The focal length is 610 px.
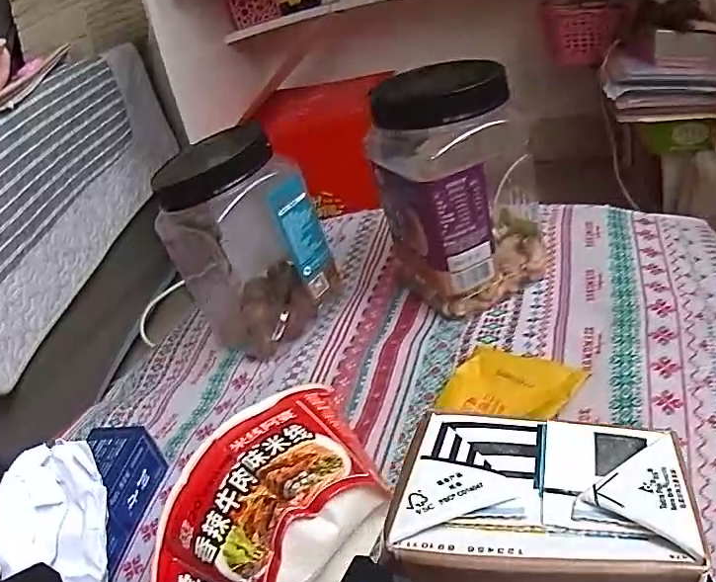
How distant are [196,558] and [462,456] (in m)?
0.220

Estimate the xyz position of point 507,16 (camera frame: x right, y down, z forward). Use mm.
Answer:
(263, -574, 1140)

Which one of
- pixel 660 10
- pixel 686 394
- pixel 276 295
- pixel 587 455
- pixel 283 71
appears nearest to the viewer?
pixel 587 455

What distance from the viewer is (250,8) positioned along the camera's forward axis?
1071mm

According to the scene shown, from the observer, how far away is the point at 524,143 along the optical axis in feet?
1.293

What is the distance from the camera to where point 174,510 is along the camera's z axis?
0.293m

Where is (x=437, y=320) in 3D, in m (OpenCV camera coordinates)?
(0.059, 0.022, 0.450)

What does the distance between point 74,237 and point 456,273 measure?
740 millimetres

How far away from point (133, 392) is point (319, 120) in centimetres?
59.6

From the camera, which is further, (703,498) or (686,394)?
(686,394)

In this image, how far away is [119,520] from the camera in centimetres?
35.1

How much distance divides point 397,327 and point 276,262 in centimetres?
10.4

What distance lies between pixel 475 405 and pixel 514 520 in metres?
0.268

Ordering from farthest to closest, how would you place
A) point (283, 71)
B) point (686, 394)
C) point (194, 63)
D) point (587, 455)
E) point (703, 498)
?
point (283, 71)
point (194, 63)
point (686, 394)
point (703, 498)
point (587, 455)

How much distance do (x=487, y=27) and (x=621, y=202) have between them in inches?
18.38

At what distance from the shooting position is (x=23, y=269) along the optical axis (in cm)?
80.1

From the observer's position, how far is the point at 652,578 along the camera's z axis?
73mm

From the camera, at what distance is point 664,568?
0.073 meters

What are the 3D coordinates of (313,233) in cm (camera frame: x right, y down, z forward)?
(-3.5, -4.4, 47.1)

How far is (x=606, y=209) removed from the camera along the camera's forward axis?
50.8 cm

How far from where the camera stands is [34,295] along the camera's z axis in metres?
0.817

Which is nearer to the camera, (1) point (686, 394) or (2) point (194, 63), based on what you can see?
(1) point (686, 394)

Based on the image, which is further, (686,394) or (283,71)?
(283,71)
